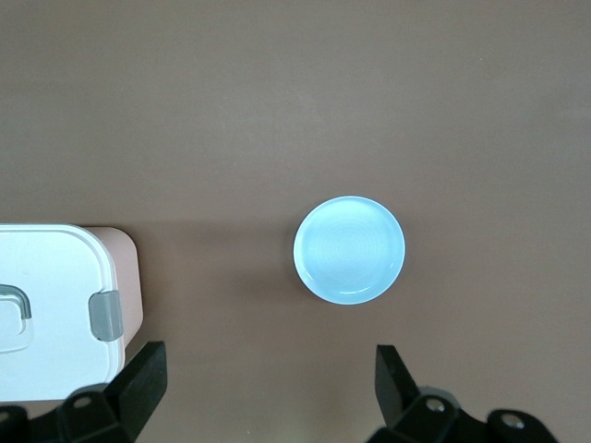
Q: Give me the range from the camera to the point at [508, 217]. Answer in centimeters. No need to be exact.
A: 61 centimeters
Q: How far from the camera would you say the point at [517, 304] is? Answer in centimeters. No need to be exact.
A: 63 centimeters
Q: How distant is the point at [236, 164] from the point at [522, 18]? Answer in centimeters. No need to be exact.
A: 51 centimeters
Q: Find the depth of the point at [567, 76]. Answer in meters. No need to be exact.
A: 0.57 meters
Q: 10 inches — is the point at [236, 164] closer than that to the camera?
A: no
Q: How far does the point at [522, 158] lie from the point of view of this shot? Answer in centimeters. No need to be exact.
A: 59 centimeters
